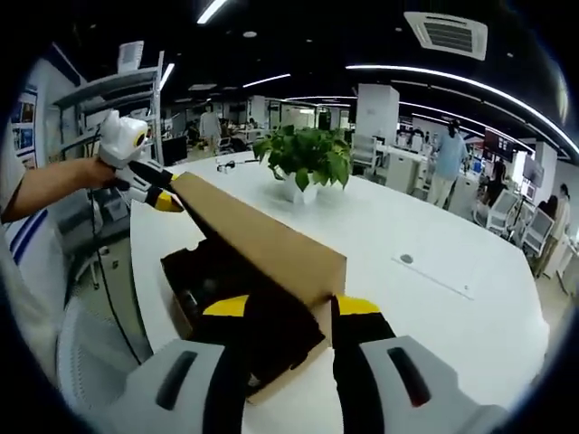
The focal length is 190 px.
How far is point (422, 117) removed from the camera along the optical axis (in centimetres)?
463.1

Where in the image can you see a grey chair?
[85, 363]

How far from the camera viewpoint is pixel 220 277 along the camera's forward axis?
1.153ft

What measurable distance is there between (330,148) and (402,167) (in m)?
2.68

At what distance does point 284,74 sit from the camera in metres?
4.58

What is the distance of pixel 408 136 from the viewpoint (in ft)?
14.62

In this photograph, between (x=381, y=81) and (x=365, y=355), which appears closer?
(x=365, y=355)

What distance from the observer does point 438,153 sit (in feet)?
6.28

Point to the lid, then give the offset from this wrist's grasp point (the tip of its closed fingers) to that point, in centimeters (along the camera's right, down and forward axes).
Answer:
(262,240), offset (-3.2, -3.5, 1.3)

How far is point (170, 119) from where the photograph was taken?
481.7cm

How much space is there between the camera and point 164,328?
24.9 centimetres

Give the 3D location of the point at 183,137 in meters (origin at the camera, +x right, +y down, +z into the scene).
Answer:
(-1.566, -1.112, 2.310)

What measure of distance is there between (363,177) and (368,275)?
3332 millimetres

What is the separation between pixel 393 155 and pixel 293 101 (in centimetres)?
443.7

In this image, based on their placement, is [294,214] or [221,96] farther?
[221,96]

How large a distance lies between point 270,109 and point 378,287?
6.85 meters

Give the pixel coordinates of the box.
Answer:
[181, 297]

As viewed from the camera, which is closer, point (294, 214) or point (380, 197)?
point (294, 214)

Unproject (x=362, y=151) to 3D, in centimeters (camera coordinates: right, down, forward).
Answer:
(127.0, -110.7, 308.3)

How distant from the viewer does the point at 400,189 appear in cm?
279.1

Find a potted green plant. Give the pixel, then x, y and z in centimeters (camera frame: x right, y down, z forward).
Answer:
(308, 155), at (6.2, -19.7, 61.7)
